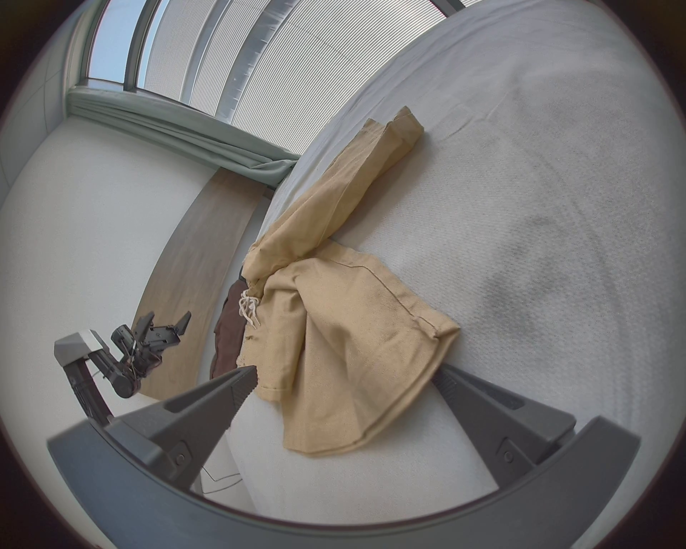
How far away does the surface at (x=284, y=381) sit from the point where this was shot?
~0.164 m

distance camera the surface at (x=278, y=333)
~0.185 m

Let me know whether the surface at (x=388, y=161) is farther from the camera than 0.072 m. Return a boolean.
true

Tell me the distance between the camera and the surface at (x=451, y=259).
~0.090 m

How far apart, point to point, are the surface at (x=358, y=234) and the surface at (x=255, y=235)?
~1.133 m

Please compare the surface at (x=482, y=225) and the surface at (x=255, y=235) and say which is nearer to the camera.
the surface at (x=482, y=225)

